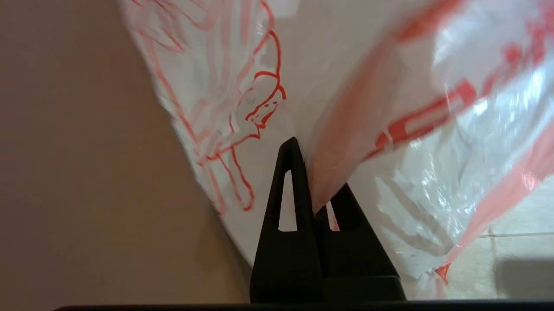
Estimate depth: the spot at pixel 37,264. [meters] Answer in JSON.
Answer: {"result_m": 0.204}
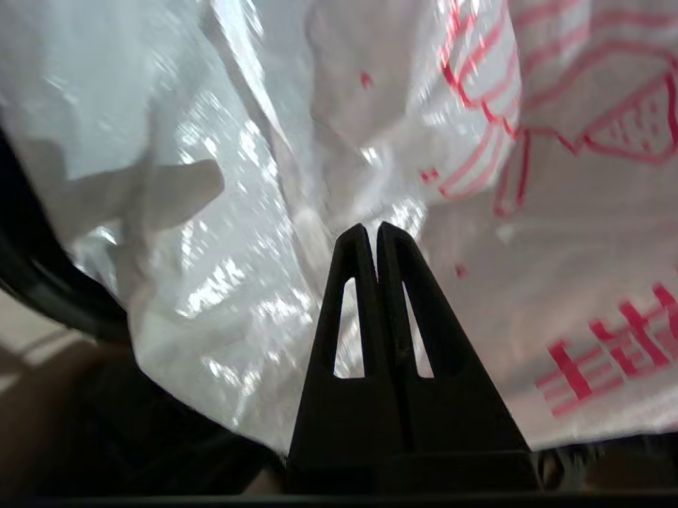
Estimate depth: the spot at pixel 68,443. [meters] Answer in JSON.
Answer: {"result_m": 0.526}
